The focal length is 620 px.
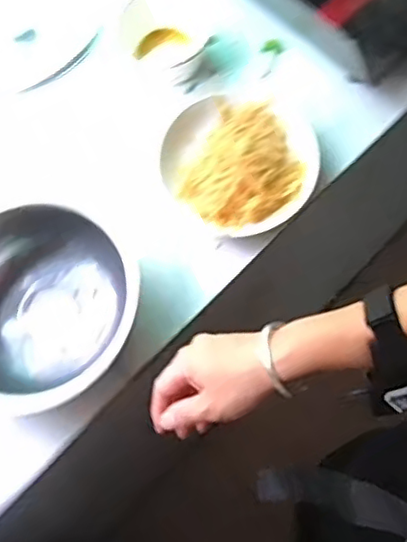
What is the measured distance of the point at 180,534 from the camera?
44.43 inches

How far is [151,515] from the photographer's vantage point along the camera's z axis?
1111mm

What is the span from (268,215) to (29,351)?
0.953 ft

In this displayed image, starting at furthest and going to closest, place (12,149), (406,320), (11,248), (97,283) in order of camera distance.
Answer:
(12,149), (97,283), (11,248), (406,320)

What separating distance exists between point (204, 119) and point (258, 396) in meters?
0.358

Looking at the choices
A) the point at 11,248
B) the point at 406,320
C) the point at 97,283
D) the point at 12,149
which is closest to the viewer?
the point at 406,320

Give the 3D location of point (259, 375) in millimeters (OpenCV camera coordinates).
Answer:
(42, 74, 470)

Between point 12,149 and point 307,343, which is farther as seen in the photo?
point 12,149

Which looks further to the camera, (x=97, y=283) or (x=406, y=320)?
(x=97, y=283)

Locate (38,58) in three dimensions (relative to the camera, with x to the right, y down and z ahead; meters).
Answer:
(-0.218, -0.281, 0.806)

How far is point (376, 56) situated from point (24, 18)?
0.458m

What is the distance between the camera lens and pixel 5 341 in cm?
68.4

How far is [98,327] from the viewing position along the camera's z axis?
0.702 meters

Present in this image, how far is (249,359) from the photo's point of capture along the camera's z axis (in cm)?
47.9

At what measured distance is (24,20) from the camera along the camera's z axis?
0.796m

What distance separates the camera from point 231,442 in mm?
1180

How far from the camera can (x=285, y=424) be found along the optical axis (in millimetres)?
1178

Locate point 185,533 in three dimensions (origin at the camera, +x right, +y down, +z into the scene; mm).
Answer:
(-28, 437, 1132)

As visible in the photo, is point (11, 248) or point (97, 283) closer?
point (11, 248)

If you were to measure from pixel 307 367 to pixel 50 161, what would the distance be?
50.9 centimetres

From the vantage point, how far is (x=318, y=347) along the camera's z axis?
1.484 feet

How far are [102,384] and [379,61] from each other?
1.572 ft

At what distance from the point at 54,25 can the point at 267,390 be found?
0.582 m
